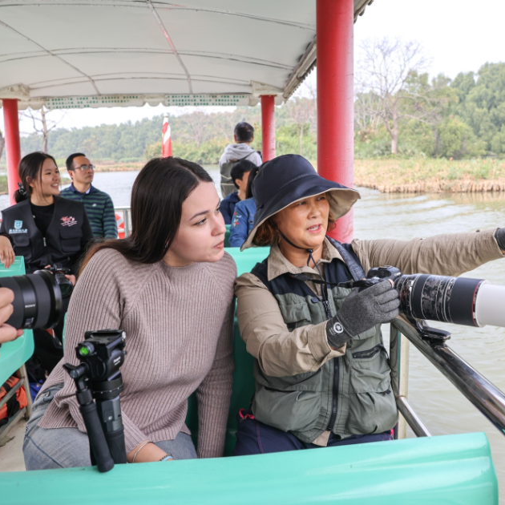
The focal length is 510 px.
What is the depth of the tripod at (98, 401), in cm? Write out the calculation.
Edge pixels: (98, 330), (100, 471)
True size ≈ 24.8 cm
Size in pixels = √((100 − 98)² + (471 − 330)²) = 141 px
Distance from the camera = focal length × true size / size in pixels = 510 × 24.8 / 141 = 89.7 cm
